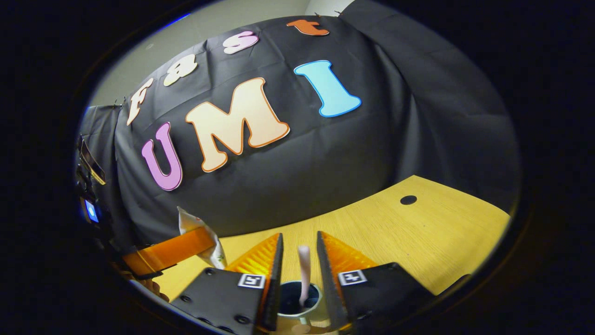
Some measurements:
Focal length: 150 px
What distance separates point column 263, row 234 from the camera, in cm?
51.4 centimetres
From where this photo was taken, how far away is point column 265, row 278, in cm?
6.0 centimetres
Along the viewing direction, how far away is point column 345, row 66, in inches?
18.4 inches
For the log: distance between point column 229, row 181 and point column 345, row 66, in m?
0.728 metres
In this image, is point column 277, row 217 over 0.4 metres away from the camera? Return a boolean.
true
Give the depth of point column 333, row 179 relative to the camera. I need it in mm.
514 millimetres
